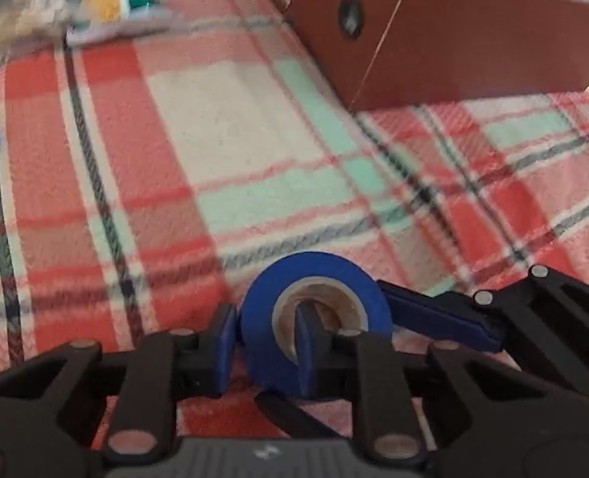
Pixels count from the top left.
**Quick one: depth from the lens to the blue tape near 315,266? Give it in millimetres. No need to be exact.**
Approx. 154 mm

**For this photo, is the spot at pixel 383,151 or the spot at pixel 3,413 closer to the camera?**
The spot at pixel 3,413

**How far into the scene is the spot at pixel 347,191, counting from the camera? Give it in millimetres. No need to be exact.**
Approx. 218 mm

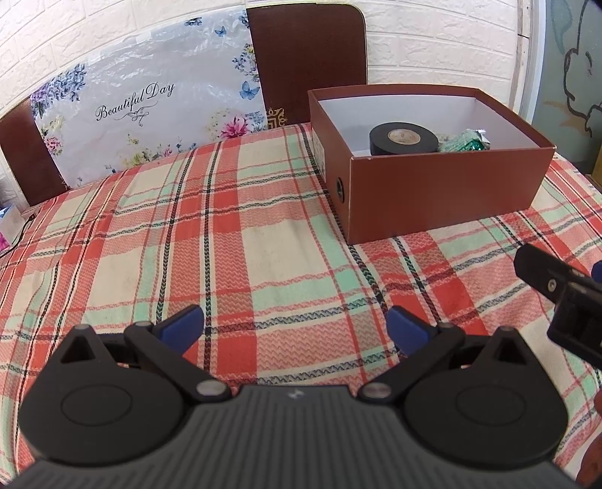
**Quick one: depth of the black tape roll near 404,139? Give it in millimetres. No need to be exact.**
Approx. 261 mm

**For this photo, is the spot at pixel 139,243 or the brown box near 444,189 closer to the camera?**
The brown box near 444,189

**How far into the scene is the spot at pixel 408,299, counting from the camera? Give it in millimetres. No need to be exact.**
Approx. 223 mm

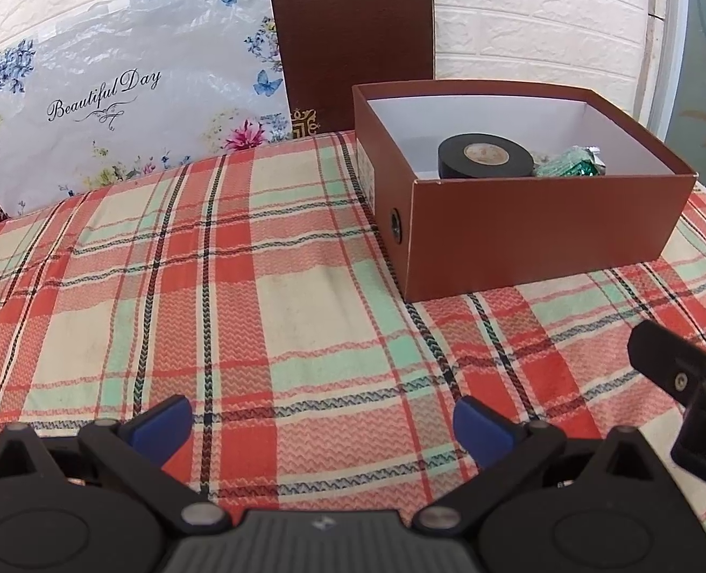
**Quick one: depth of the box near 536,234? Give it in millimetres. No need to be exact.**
Approx. 258 mm

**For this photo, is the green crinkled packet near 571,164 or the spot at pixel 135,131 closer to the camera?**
The green crinkled packet near 571,164

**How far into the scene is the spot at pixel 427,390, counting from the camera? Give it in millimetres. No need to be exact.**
Approx. 233 mm

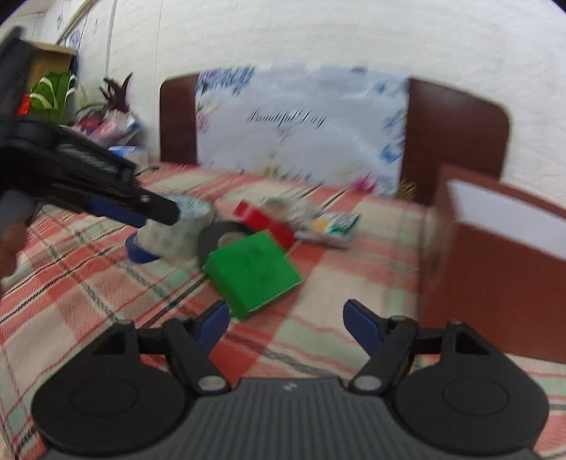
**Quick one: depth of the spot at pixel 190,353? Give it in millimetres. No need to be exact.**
Approx. 68 mm

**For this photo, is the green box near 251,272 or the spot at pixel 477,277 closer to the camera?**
The spot at pixel 477,277

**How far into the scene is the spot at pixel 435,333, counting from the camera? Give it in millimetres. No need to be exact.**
Approx. 82 mm

